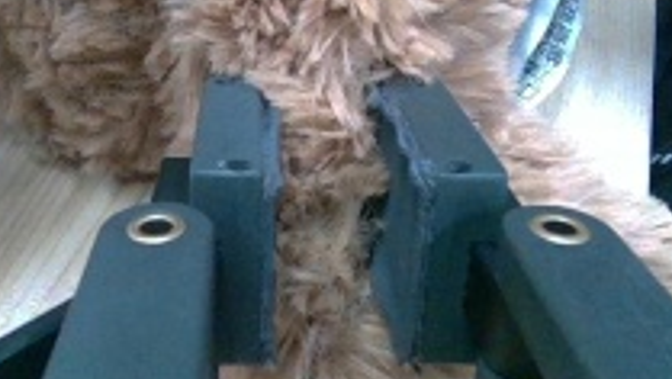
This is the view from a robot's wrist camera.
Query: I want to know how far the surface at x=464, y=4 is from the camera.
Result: About 4.0 in.
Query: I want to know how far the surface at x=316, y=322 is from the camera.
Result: About 3.7 in.
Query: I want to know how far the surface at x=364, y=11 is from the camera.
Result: About 3.7 in.
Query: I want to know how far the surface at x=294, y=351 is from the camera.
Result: About 3.8 in.
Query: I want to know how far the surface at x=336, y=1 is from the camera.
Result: About 3.7 in.
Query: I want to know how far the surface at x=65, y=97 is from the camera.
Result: About 4.8 in.
